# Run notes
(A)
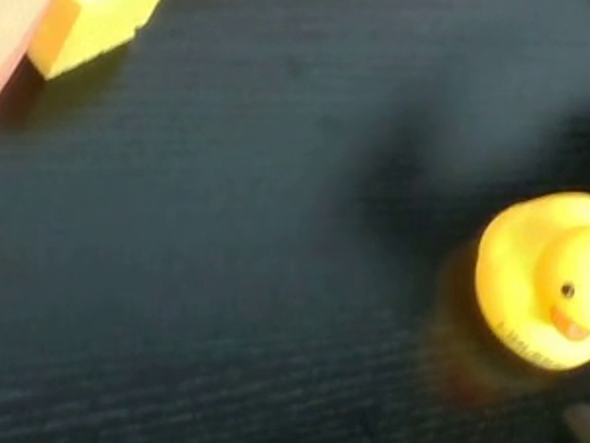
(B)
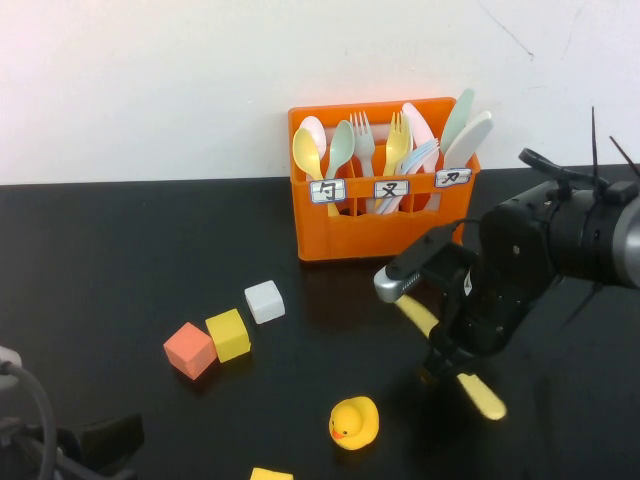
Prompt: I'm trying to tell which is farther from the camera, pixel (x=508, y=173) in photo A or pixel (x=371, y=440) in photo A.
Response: Pixel (x=508, y=173) in photo A

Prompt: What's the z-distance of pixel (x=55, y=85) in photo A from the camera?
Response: 32.8cm

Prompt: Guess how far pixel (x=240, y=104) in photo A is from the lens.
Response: 35.6cm

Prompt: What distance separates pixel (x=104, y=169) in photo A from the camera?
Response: 32.3cm

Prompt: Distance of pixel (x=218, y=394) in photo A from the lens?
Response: 30.7cm

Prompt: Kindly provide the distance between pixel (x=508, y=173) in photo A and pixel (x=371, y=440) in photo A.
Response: 11.4cm

